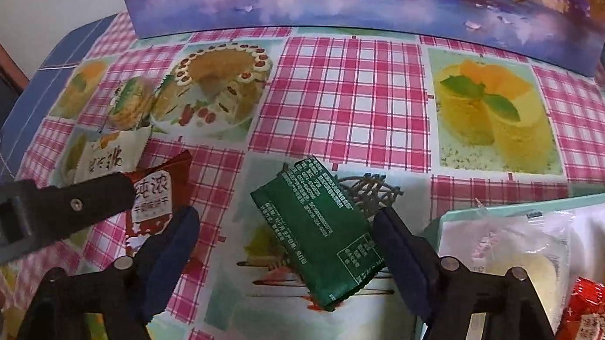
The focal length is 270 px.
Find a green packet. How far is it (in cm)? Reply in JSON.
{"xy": [316, 233], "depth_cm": 12.0}
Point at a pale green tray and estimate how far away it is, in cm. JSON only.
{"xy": [501, 211], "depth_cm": 9.6}
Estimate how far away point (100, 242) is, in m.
0.167
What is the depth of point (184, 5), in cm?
26.5
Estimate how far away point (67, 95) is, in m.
0.305
